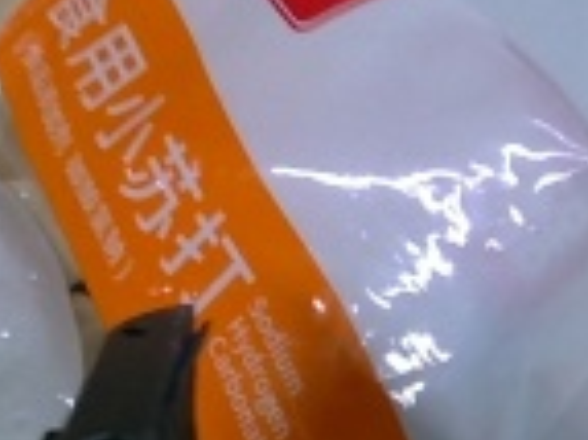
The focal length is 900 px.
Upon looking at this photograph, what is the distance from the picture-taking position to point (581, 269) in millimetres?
95

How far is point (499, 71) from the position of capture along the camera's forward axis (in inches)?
4.30

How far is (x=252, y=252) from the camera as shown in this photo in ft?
0.396

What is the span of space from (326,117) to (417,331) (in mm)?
33

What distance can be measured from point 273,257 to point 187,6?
0.048 meters

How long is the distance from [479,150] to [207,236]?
0.040 m

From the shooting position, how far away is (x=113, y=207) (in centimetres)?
13.8

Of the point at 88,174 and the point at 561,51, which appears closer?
the point at 561,51

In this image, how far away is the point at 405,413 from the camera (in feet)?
0.329

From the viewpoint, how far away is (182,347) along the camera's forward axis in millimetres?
94

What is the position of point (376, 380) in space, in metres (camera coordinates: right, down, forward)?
(0.010, 0.019, 0.104)

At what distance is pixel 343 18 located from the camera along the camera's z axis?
12.6cm

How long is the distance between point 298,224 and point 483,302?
0.028 metres

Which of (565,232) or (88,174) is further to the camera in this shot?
(88,174)

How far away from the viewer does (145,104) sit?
0.141 metres

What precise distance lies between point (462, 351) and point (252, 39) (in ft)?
0.193

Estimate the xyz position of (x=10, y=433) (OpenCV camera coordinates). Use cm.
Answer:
(-4.5, 3.4, 13.8)

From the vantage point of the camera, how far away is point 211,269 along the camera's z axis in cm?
12.5

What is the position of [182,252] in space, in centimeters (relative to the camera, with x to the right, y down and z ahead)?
(-1.6, 0.5, 12.8)
